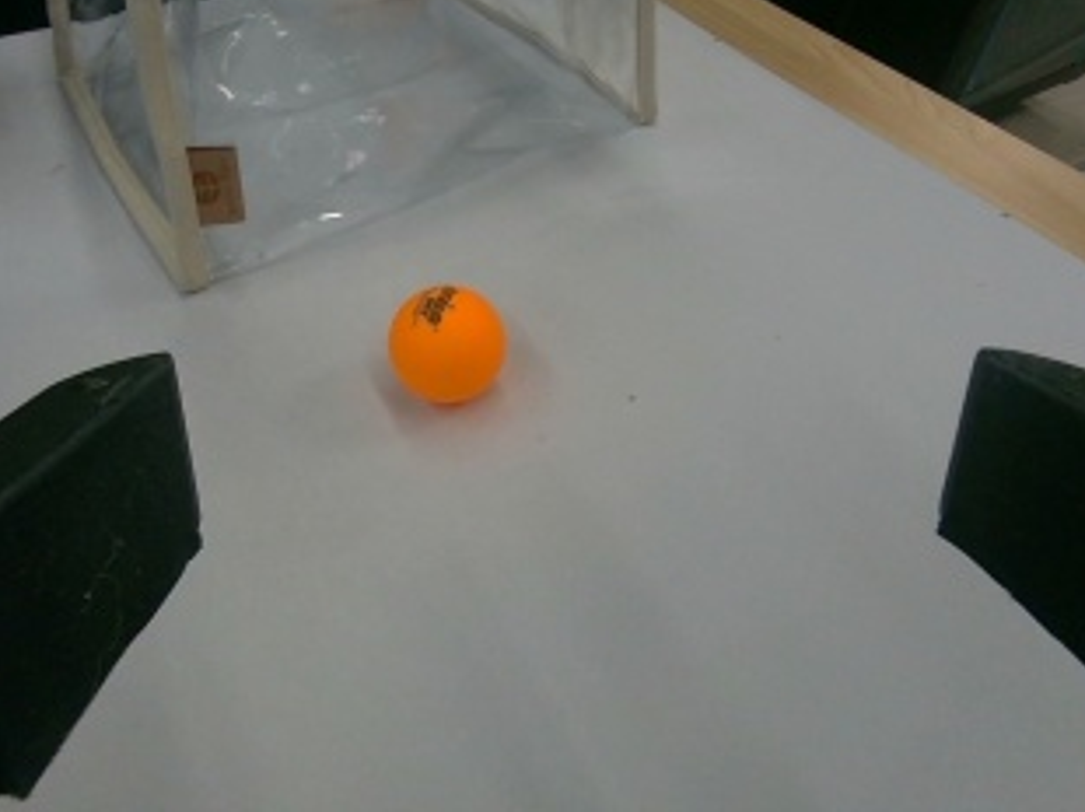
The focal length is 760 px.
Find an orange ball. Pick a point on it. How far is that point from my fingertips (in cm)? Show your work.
Where the fingertips would meet: pixel (573, 436), depth ≈ 11.2 cm
Orange ball: pixel (446, 327), depth ≈ 24.4 cm
Forward = object depth - fingertip depth = 24.4 - 11.2 = 13.2 cm
Right of the fingertips ≈ -3.0 cm
Down from the fingertips ≈ -2.7 cm
Distance = sqrt(forward^2 + right^2 + down^2) = sqrt(13.2^2 + (-3.0)^2 + (-2.7)^2) = 13.8 cm
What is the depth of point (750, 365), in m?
0.283
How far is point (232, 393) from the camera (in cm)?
27.3
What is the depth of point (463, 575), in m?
0.228
